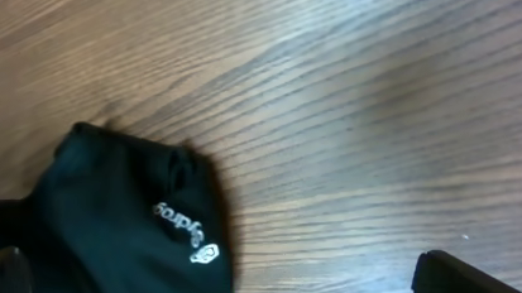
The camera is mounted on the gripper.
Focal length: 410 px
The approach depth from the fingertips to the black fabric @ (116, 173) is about 203mm.
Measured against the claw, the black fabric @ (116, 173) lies left.
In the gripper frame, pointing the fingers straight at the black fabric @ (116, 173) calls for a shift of 83mm to the left and 100mm down.
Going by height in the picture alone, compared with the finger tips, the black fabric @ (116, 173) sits higher.
